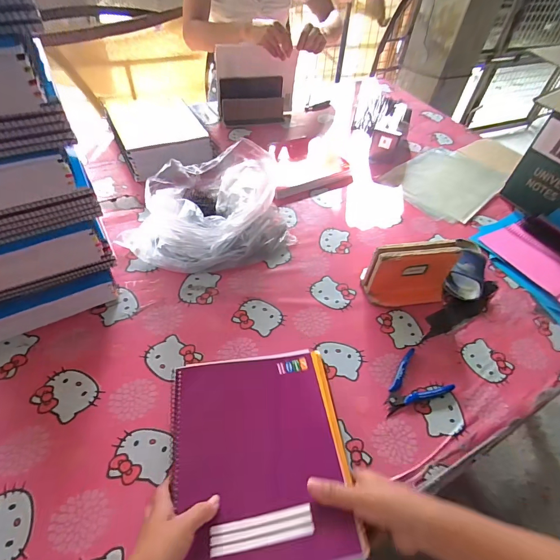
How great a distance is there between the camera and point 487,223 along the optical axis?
894mm

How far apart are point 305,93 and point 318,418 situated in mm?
1223

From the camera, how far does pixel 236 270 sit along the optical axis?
720 millimetres

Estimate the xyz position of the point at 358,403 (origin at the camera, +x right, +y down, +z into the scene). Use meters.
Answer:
(0.124, 0.196, 0.550)

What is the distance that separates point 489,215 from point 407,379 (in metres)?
0.586

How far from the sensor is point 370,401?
1.809 feet

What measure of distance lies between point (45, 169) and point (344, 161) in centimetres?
81.0

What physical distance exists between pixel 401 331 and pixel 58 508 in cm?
57.6

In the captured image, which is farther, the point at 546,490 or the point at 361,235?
the point at 546,490

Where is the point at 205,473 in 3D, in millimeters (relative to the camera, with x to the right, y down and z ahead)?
(-90, 234, 420)

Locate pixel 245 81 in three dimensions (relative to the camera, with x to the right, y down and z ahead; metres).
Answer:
(-0.106, -0.617, 1.085)

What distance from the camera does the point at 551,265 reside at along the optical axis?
0.809 m

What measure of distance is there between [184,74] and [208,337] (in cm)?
152.0

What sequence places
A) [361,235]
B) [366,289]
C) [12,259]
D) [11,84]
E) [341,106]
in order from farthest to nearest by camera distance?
1. [341,106]
2. [361,235]
3. [366,289]
4. [12,259]
5. [11,84]

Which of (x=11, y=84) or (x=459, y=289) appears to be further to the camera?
(x=459, y=289)

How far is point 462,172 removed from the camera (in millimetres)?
1038

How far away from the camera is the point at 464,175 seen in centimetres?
103.0

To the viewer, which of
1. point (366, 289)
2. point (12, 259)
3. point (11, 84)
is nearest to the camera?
point (11, 84)

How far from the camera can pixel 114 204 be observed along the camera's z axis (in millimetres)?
830

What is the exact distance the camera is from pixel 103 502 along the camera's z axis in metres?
0.442

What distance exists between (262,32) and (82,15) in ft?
3.076

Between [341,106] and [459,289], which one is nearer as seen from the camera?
[459,289]

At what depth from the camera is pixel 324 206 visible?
0.880 meters
